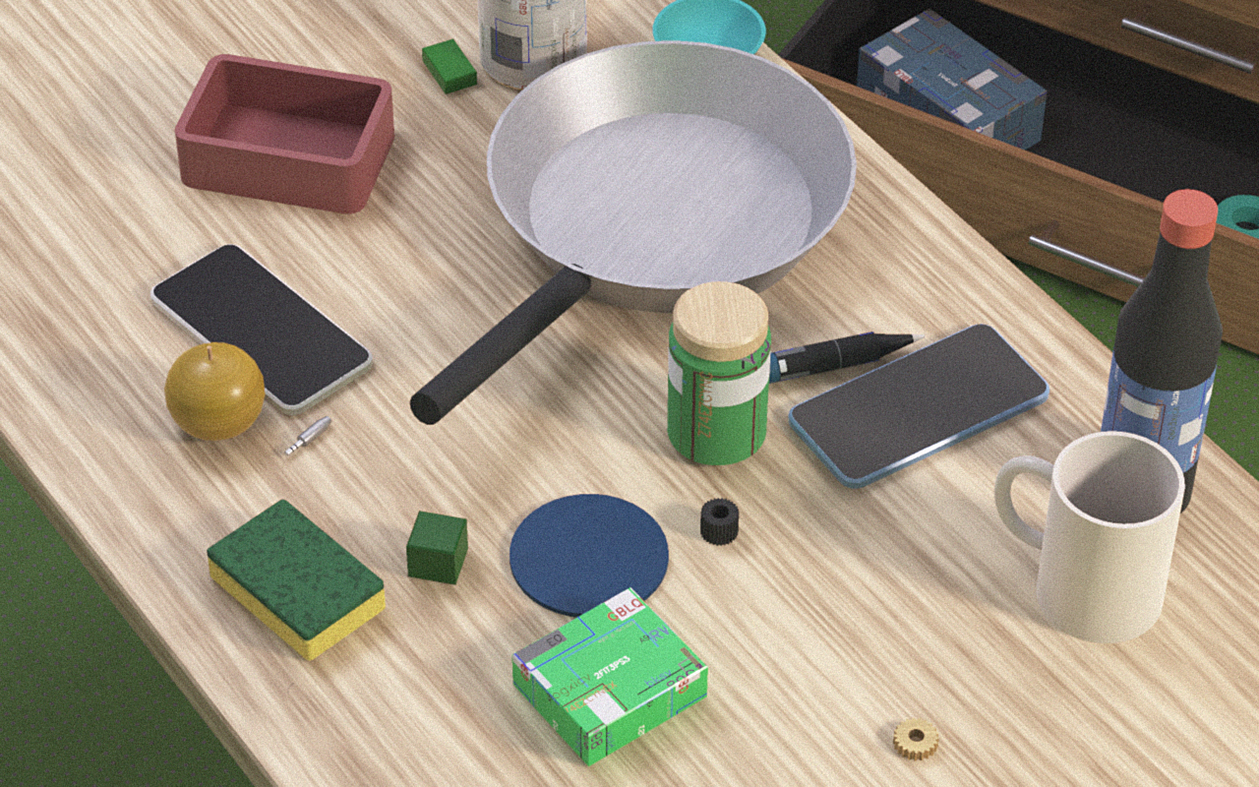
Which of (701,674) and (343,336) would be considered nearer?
(701,674)

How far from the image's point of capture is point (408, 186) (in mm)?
2175

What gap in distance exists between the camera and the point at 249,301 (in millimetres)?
2087

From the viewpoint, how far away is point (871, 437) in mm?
2007

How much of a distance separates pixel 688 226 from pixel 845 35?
3.580 ft

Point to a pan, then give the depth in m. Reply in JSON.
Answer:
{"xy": [654, 186], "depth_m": 2.170}

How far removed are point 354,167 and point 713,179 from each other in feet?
0.783

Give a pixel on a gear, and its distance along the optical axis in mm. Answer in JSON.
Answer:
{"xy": [916, 747], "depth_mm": 1842}

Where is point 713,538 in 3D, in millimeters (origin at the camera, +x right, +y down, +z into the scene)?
(50, 86, 1952)

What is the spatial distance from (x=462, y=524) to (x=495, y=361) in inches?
4.38

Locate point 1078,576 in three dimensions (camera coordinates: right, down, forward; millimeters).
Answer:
(256, 105, 1872)

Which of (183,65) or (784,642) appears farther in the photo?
(183,65)

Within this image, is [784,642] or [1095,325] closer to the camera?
[784,642]

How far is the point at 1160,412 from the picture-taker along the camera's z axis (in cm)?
189.9

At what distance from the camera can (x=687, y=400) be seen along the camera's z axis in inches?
77.25

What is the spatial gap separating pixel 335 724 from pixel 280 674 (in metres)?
0.050

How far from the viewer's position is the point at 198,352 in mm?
1989

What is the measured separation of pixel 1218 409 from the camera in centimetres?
291.1

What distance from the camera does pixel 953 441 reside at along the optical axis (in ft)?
6.591
